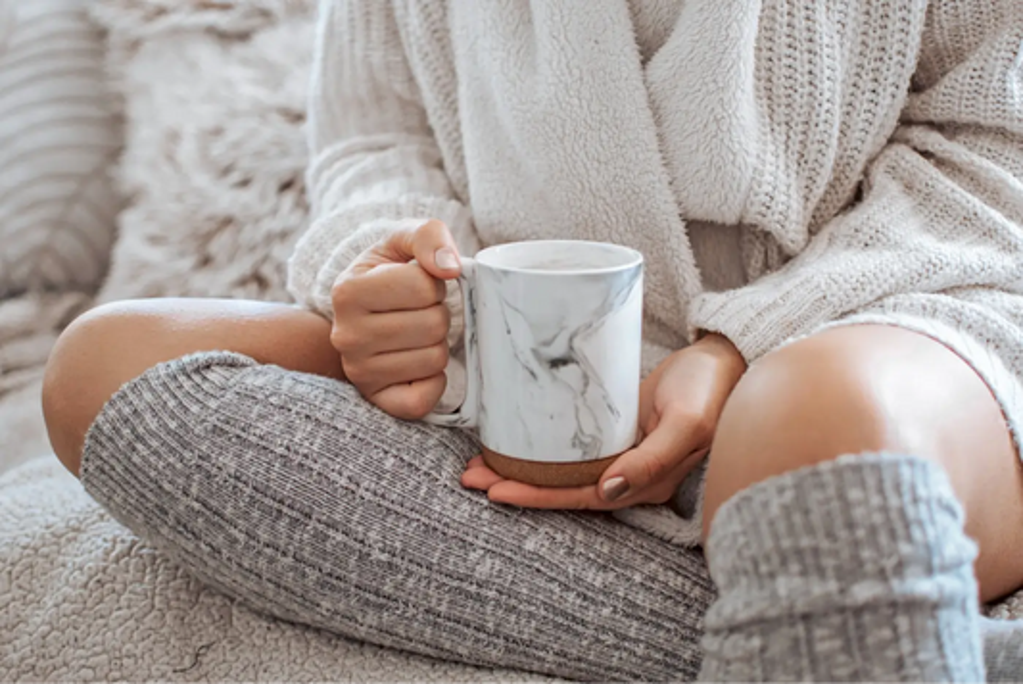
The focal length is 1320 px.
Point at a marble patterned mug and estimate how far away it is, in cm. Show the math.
Pixel: (551, 358)
Opposite edges: (544, 485), (559, 241)
Apparent size = √((559 − 544)² + (485 − 241)²) = 244 px
Physical size ≈ 12.0 cm
Depth = focal length × physical size / apparent size = 1320 × 12.0 / 244 = 64.9 cm
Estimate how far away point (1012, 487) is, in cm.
63.1
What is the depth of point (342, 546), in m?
0.67
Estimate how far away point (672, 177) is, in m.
0.78
